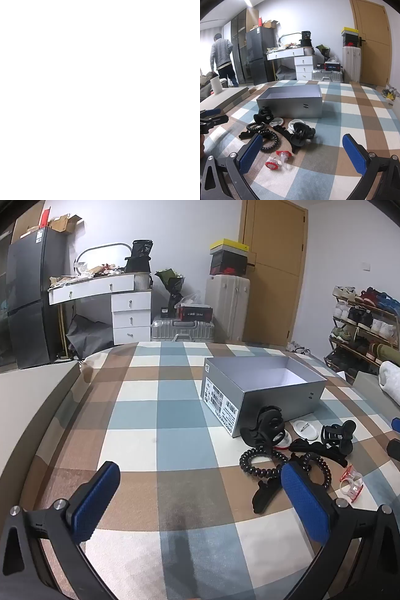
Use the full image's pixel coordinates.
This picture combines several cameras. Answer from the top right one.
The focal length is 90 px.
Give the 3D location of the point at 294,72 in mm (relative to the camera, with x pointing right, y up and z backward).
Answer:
(-108, 581, -1971)

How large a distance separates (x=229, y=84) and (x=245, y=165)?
144.19 inches

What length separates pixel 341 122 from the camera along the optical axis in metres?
0.230

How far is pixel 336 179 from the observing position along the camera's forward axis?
10.4 centimetres

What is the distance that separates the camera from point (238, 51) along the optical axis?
1937 mm

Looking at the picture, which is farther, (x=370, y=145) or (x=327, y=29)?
(x=327, y=29)

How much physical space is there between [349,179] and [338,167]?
0.033 m

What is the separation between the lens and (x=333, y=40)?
1.564 m

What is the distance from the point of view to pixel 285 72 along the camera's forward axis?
80.55 inches

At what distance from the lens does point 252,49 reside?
1.736 m

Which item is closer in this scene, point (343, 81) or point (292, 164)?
point (292, 164)

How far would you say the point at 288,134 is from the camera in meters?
0.197

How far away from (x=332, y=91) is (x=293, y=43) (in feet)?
5.487

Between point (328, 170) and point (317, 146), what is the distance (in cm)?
5.9

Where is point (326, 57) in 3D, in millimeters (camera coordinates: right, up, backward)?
(510, 849, -1677)

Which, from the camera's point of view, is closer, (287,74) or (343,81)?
(343,81)

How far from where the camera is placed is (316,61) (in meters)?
1.746
